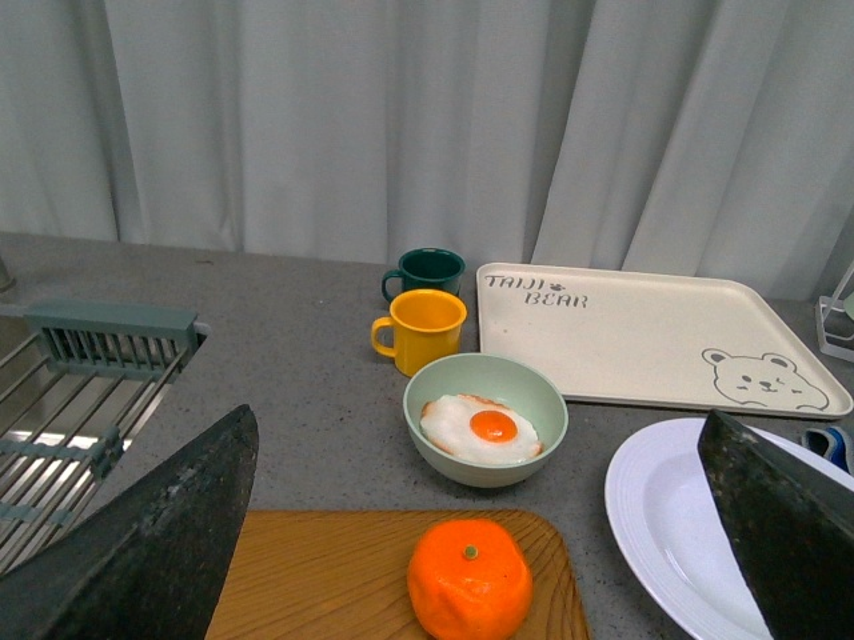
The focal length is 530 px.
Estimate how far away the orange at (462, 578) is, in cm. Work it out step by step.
True size ≈ 7.2 cm
Edge pixels: (407, 578), (531, 578)
Size in pixels = 531 - 407 = 124 px
Distance from the camera = focal length · true size / size in pixels = 530 · 7.2 / 124 = 30.8 cm
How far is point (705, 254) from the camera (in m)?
0.716
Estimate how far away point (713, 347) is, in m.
0.624
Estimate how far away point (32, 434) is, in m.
0.550
